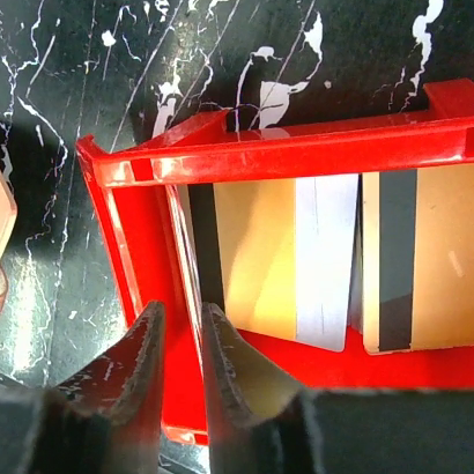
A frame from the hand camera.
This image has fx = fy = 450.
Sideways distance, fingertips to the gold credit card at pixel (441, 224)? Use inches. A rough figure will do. From here, 4in to the right.
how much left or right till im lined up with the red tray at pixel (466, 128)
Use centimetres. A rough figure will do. For the red tray at pixel (466, 128): 7cm to the right.
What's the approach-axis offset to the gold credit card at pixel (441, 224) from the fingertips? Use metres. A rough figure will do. 0.03m in the pointing direction.
